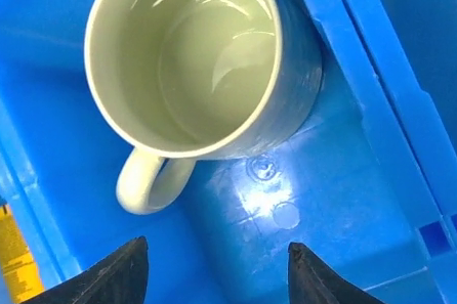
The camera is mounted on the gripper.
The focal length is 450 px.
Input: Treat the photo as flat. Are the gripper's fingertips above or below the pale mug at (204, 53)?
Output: below
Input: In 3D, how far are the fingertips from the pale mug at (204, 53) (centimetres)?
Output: 15.9 cm
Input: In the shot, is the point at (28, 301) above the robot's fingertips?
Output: no
